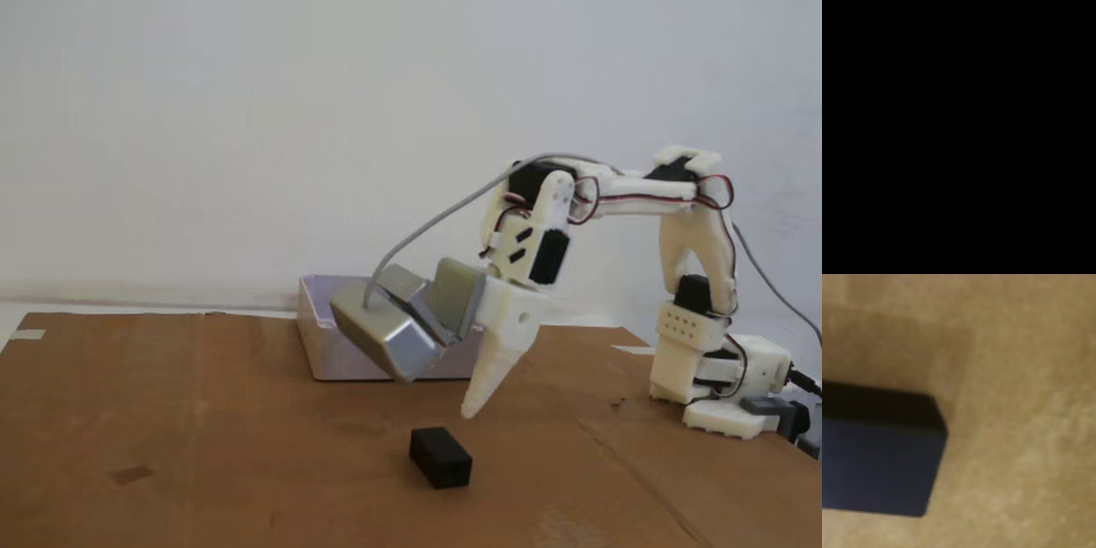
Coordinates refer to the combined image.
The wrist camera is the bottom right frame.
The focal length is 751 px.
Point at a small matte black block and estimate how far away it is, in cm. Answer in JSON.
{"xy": [835, 456], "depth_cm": 12.4}
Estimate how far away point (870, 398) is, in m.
0.131
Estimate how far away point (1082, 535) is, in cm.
16.4
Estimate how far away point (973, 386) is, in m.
0.136
